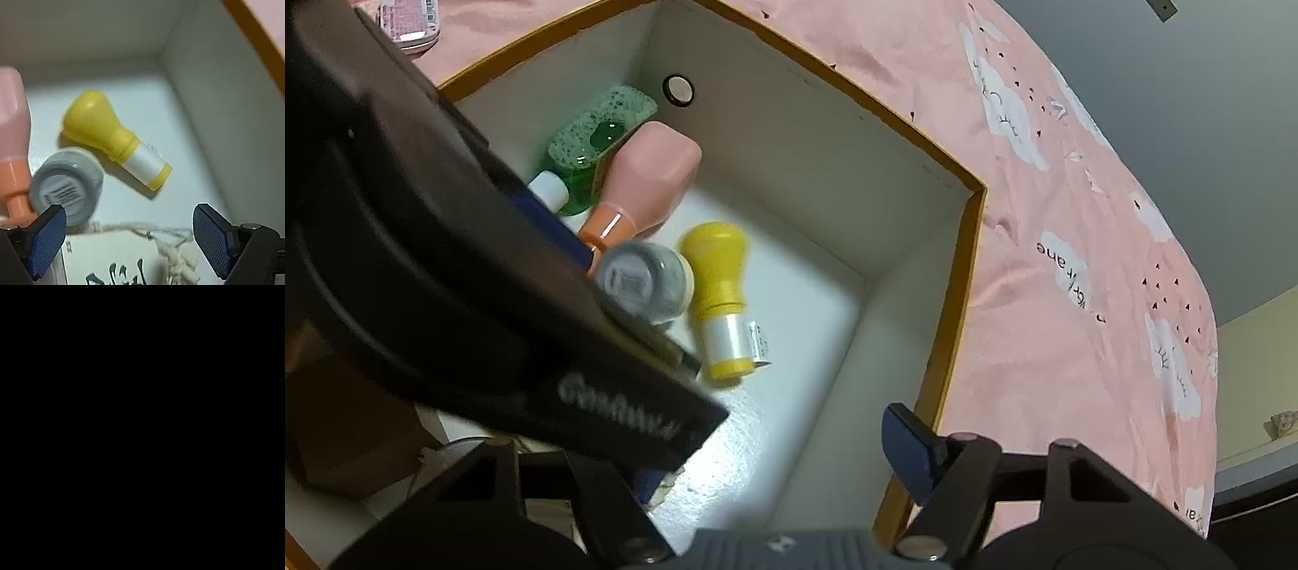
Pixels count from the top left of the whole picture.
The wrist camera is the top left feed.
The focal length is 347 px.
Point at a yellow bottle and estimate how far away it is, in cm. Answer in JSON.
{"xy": [109, 135], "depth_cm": 23.0}
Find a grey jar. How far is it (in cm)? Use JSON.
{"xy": [65, 186], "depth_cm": 19.9}
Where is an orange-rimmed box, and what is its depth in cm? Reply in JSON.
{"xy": [267, 61], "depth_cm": 20.3}
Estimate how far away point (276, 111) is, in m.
0.204
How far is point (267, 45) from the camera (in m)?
0.200
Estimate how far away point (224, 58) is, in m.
0.240
